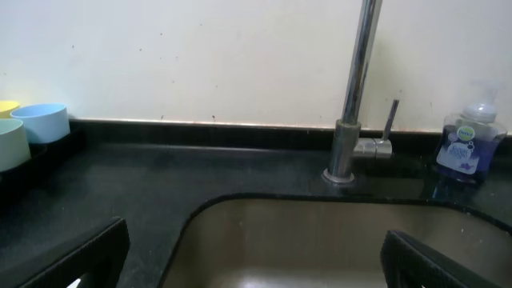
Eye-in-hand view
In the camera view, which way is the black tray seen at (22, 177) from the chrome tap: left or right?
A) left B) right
A
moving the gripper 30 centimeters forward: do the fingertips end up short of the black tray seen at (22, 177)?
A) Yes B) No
B
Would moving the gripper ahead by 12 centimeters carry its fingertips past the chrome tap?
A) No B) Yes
A
